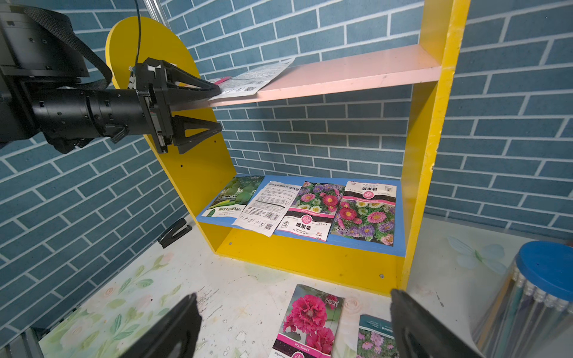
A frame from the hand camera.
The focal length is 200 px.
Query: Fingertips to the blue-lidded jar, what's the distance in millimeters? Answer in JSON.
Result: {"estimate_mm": 343}
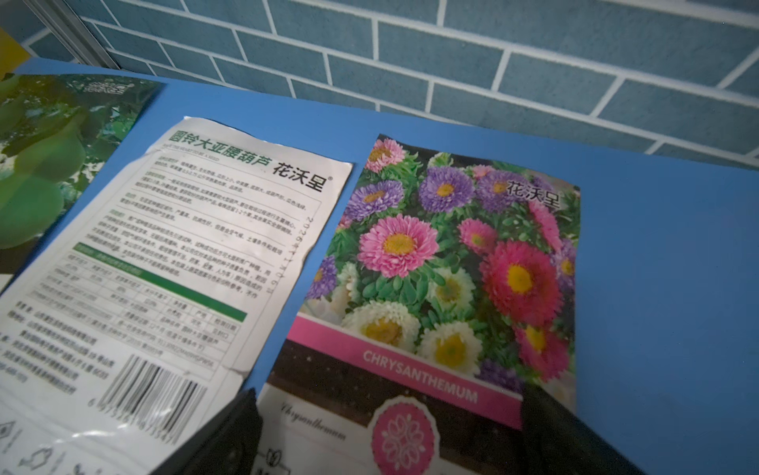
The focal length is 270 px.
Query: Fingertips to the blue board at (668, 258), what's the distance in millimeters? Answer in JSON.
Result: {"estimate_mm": 146}
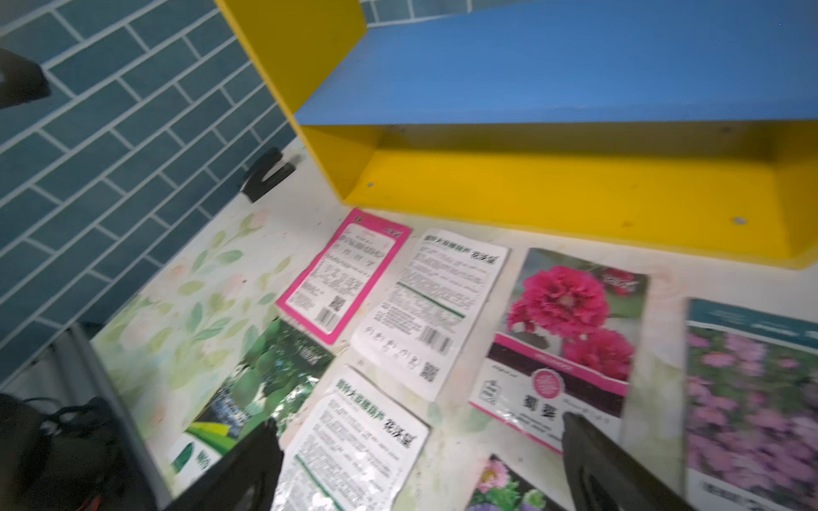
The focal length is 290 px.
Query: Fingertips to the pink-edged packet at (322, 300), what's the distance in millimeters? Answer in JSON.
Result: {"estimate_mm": 303}
